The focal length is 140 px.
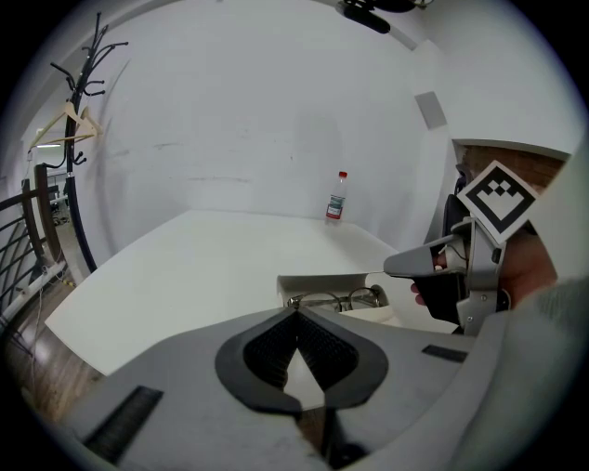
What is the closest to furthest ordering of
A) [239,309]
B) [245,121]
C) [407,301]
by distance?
[239,309], [407,301], [245,121]

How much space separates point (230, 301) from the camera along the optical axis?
19.8 cm

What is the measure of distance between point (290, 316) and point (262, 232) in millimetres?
371

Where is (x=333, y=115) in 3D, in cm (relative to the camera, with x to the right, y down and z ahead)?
(17.5, -54.9, 51.1)

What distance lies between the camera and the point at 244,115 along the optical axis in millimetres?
461

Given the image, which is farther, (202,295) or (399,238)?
(399,238)

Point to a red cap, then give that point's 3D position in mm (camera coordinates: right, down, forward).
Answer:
[343,175], at (198, -246, 526)

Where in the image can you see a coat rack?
[71,129]

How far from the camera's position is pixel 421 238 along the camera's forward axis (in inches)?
31.40

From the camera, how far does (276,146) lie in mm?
533

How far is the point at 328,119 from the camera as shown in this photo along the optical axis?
0.516 metres

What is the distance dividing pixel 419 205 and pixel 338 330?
1.097 metres

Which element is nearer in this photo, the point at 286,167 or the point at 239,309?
the point at 239,309

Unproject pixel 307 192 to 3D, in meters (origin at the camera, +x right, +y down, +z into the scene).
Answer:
(0.062, -0.198, 0.628)

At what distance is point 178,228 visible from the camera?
37.3 cm

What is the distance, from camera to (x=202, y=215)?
509mm

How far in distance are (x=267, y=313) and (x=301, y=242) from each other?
0.334 m

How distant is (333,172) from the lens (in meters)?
0.612

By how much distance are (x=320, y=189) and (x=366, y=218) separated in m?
0.321
